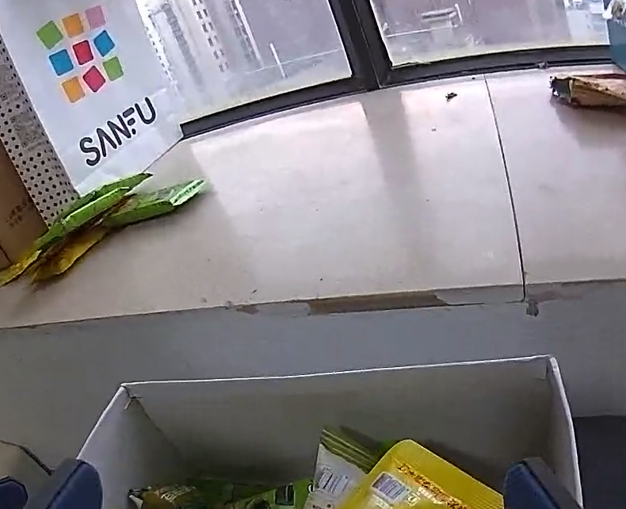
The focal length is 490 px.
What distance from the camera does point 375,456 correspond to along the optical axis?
0.850ft

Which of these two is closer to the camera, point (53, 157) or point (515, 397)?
point (515, 397)

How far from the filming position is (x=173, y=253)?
0.463 m

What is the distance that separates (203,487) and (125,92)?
26.49 inches

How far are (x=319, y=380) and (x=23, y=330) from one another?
36.3 centimetres

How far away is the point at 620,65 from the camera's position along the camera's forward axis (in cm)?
57.0

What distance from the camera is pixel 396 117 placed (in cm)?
60.4

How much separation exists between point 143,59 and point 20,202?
34.3 centimetres

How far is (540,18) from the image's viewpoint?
0.660m

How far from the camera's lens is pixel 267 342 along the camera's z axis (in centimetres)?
35.4

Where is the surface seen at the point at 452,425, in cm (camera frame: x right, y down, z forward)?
(8.3, 9.9, 26.7)

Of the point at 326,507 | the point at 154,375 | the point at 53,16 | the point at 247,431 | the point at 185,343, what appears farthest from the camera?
the point at 53,16

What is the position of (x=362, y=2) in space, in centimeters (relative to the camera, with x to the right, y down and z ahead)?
(8.0, -40.7, 70.8)

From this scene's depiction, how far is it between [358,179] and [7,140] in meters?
0.540

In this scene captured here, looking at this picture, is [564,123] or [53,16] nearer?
[564,123]

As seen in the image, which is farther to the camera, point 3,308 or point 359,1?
point 359,1

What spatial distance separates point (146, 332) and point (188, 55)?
65.3 cm

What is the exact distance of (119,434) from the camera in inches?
12.15

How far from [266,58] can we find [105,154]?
1.085 feet

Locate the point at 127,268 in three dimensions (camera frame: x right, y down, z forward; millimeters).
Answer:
(-187, 11, 471)

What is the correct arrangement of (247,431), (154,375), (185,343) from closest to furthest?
(247,431) → (185,343) → (154,375)

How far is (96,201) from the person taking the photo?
0.550 meters

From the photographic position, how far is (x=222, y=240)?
0.450 m
